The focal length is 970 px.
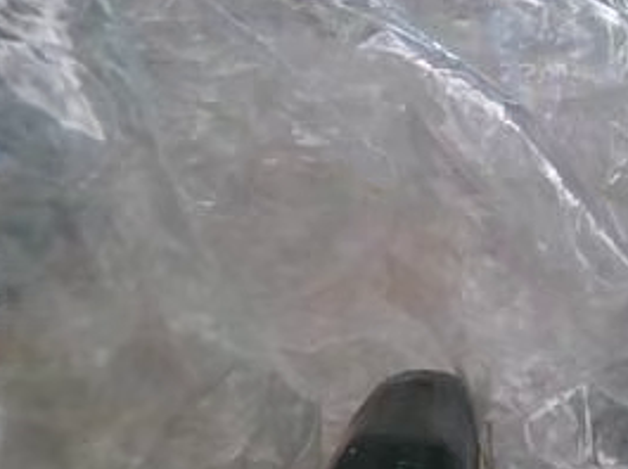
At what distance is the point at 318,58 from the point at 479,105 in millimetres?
22

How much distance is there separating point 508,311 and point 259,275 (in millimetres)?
30

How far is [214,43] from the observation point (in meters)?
0.127

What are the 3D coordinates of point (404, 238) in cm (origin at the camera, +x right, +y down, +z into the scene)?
(1.0, 0.1, 10.9)

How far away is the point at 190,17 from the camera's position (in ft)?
0.423

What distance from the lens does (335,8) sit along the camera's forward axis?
128mm

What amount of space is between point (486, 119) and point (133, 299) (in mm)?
46

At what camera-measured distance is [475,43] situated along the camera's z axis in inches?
4.91

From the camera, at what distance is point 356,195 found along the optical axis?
0.370 ft

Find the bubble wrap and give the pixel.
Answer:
(489, 166)

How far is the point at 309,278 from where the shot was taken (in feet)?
0.362

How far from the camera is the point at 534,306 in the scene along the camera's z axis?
0.322 ft

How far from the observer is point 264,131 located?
0.393ft

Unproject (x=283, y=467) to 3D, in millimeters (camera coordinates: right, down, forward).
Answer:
(-3, 27, 110)

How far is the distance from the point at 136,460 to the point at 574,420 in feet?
0.183
